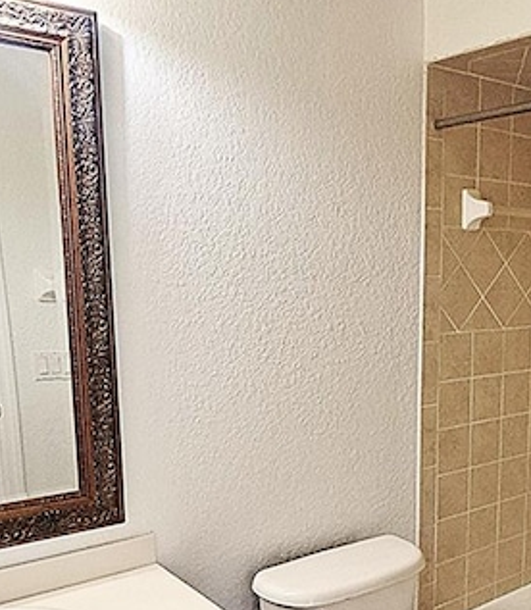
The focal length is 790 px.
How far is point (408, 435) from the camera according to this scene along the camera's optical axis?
2182mm

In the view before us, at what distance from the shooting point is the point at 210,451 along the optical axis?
6.09 ft

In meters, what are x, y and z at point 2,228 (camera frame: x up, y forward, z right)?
(0.14, 1.60, -0.50)

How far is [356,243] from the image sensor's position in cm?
206

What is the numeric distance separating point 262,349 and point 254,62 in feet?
2.13

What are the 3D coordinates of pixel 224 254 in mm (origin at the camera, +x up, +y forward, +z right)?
(106, 1855, -89)

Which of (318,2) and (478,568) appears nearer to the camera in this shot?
(318,2)

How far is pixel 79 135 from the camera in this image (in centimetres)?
166

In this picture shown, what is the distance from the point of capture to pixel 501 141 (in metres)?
2.32

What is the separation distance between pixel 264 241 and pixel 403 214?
448mm

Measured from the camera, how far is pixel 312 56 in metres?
1.96

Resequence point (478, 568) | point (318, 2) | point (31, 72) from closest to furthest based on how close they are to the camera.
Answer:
point (31, 72) → point (318, 2) → point (478, 568)

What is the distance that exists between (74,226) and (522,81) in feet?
4.39

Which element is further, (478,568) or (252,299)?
(478,568)

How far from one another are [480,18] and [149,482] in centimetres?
136

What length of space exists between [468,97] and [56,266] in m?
1.24

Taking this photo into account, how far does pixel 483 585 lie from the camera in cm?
240

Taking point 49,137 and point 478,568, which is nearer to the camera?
point 49,137

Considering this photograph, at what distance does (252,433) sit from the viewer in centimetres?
192

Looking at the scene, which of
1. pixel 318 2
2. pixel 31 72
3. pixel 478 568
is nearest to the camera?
pixel 31 72

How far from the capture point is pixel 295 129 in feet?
6.39

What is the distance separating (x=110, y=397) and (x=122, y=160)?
1.62ft

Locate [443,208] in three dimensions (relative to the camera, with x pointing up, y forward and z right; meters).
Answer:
(0.26, 2.20, 0.50)
